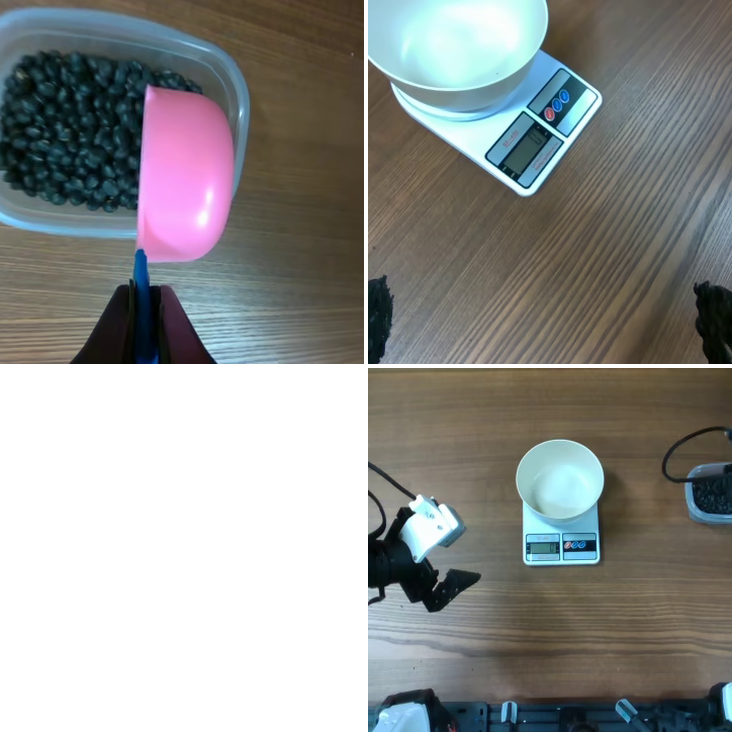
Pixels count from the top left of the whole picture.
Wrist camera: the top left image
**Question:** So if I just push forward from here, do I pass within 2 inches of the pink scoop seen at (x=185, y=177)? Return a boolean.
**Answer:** true

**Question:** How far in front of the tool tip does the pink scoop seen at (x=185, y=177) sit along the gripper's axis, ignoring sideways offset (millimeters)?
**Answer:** 29 millimeters

